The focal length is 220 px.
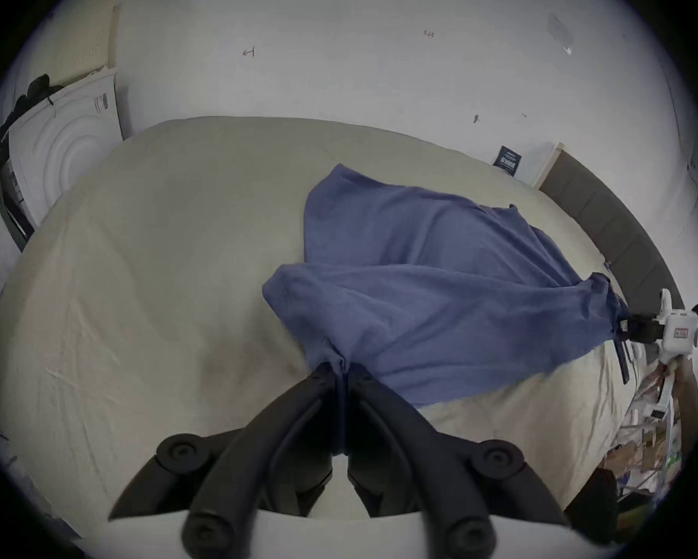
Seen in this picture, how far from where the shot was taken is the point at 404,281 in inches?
8.32

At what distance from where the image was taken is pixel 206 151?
0.376m

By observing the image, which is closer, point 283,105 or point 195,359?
point 195,359

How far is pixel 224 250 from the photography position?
228mm

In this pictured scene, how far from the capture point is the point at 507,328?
20.5 cm

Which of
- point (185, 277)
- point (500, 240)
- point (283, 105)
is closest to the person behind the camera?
point (185, 277)

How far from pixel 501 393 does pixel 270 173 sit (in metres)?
0.460

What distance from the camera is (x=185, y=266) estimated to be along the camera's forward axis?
7.99 inches

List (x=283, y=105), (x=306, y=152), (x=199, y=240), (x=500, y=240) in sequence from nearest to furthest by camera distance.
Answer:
(x=199, y=240) < (x=500, y=240) < (x=306, y=152) < (x=283, y=105)

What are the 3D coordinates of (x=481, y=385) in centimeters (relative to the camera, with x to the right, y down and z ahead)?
(12.8, 10.3, 17.2)

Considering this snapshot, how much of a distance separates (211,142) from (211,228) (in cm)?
37.2

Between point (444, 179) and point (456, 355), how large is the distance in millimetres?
479

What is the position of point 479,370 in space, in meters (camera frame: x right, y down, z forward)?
(0.125, 0.087, 0.176)

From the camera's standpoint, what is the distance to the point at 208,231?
9.39 inches

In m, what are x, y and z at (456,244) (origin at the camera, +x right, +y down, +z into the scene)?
(0.149, -0.047, 0.279)

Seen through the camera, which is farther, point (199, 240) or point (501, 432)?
point (199, 240)

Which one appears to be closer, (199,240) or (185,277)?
(185,277)

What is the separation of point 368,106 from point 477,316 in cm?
86.5

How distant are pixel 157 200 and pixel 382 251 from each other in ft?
1.209

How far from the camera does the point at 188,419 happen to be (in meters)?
0.123

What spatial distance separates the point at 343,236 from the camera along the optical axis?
260 mm

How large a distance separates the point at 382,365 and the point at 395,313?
0.046 m

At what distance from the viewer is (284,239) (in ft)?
0.835
